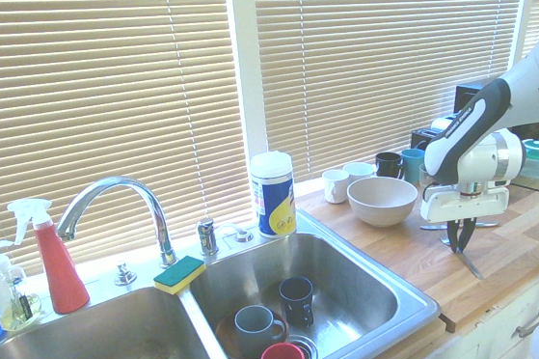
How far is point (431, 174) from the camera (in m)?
0.72
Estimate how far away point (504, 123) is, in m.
0.57
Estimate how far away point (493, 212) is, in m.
0.87
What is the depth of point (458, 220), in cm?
87.5
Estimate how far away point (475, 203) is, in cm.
85.6
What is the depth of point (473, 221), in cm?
88.3
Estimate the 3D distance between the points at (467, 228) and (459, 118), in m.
0.35
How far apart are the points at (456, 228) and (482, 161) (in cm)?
24.3
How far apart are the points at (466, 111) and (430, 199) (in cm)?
26.6
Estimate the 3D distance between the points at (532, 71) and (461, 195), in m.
0.37
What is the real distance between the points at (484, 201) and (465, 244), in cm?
11.8
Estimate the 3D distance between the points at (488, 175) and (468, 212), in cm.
18.4
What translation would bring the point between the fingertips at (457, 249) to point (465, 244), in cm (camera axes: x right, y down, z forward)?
1.1, -1.4, -1.6
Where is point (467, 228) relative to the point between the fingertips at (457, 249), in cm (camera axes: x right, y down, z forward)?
0.9, -5.5, -3.2
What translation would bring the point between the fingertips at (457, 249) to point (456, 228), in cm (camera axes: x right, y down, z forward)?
-1.9, -5.6, -3.9
